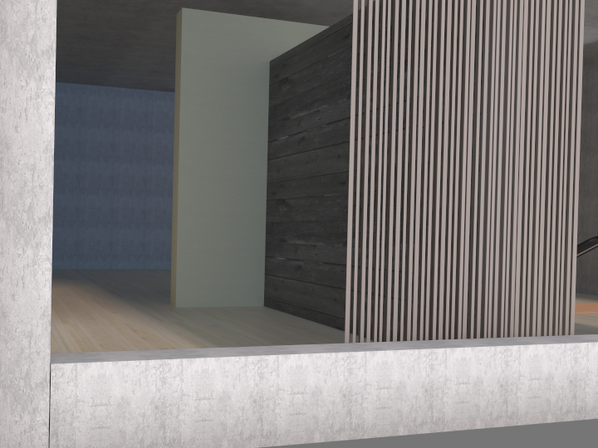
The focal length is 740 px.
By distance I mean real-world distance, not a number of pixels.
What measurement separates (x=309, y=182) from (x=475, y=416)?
10.0ft

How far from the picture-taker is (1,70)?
7.00 feet

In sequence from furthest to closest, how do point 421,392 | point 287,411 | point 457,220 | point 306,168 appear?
1. point 306,168
2. point 457,220
3. point 421,392
4. point 287,411

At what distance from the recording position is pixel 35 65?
2169 mm

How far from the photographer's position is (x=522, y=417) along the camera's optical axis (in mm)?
2883

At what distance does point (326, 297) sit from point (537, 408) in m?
2.48

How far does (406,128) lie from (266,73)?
372 cm

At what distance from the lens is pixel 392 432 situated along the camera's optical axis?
266 cm

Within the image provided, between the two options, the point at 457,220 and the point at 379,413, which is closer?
the point at 379,413

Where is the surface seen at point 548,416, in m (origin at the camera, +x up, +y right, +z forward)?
(-0.76, 0.98, 2.93)

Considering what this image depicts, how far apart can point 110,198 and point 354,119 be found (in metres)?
8.81

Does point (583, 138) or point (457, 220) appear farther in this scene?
point (583, 138)

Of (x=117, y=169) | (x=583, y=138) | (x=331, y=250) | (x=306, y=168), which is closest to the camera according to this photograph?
(x=331, y=250)

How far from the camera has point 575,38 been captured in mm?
3236

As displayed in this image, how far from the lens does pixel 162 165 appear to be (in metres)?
11.4

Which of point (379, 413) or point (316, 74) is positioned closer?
point (379, 413)

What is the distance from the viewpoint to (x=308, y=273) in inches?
220

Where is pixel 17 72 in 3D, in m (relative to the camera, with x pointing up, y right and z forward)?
(0.45, -0.83, 2.15)

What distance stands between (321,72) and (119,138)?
6383 millimetres

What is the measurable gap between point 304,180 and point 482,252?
2.77 meters

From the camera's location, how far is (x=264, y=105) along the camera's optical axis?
6446 millimetres

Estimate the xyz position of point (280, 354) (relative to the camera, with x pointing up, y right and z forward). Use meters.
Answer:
(-0.44, -0.06, 2.49)

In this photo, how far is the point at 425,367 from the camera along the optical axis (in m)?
2.71
